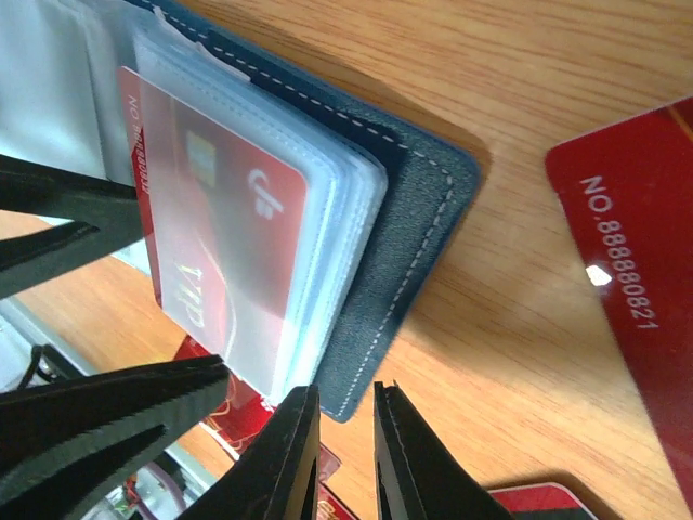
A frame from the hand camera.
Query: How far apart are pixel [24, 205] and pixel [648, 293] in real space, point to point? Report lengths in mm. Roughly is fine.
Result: 132 mm
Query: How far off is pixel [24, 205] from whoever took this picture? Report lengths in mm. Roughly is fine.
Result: 103 mm
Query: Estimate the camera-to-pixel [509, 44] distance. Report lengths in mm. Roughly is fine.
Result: 57 mm
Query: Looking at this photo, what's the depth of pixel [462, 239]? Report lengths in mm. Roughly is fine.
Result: 78 mm
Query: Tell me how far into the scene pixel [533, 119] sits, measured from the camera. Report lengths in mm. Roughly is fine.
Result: 61 mm
